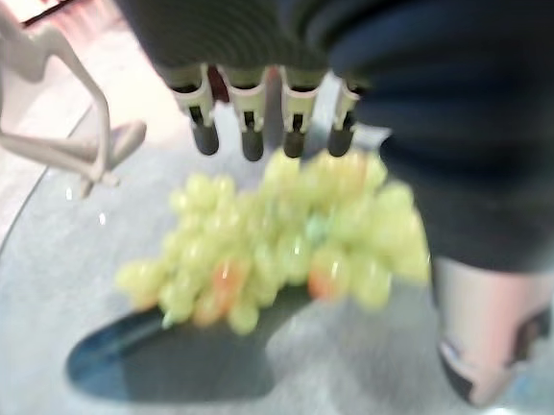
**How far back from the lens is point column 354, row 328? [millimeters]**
Roughly 194 millimeters

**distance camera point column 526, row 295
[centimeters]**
Roughly 6.2 centimeters

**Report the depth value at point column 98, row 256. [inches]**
Roughly 11.6 inches

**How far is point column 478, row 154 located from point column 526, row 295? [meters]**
Roughly 0.036 meters

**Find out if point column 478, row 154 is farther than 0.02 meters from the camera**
Yes

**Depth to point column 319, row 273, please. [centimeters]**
Roughly 18.3 centimeters

